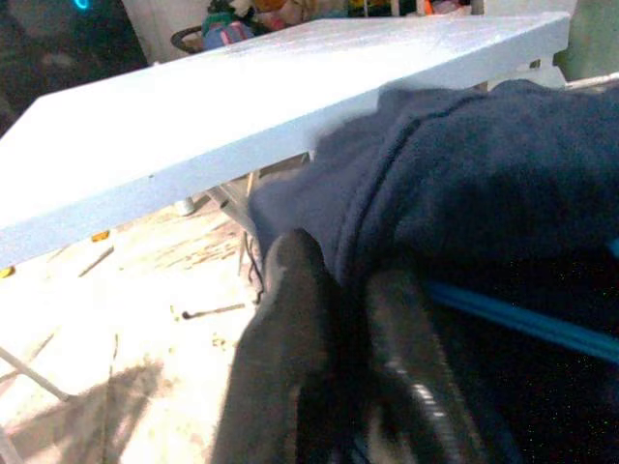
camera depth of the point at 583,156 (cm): 8.8
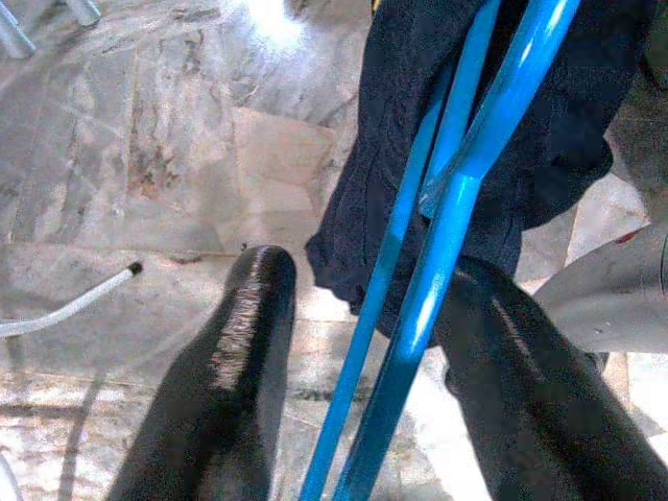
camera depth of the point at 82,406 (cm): 79.7
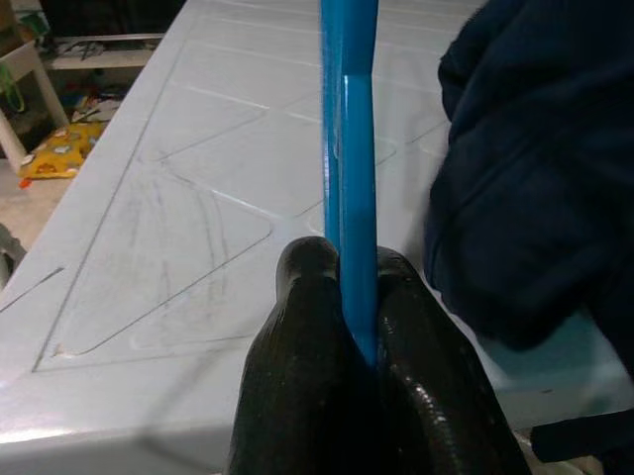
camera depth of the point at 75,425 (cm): 12.3
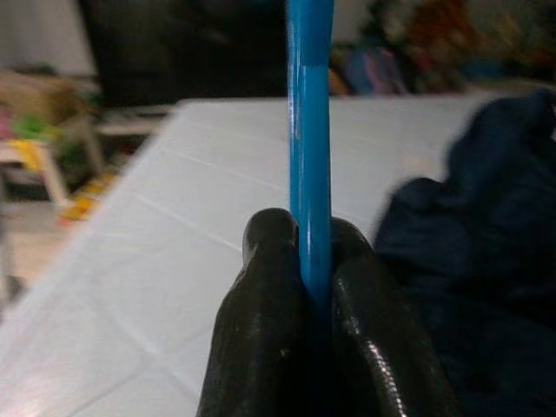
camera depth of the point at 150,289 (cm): 26.7
